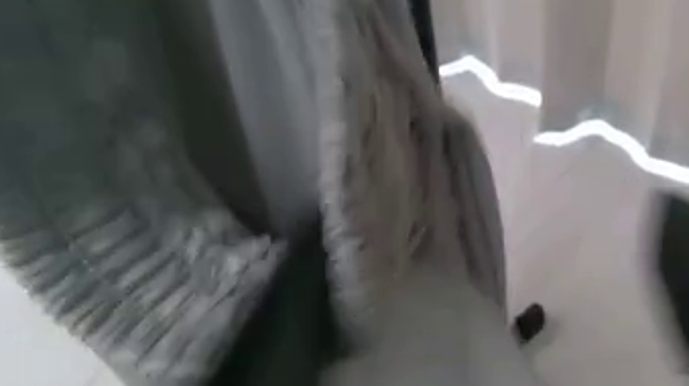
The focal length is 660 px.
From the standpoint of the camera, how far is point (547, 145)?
4.864 feet

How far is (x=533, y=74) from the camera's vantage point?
1.542 meters

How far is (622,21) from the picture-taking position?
4.109 ft

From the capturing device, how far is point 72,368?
130.3 centimetres

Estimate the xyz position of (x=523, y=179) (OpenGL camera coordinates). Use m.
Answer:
(0.404, 0.031, -1.432)

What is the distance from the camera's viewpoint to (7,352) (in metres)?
1.357

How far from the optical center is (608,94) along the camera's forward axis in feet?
4.570

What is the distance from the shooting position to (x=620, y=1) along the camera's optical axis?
122.9 cm

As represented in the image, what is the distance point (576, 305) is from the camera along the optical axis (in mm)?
1191

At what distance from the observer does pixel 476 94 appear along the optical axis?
1659mm

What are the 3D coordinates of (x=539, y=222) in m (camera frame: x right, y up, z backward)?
(0.415, -0.061, -1.342)
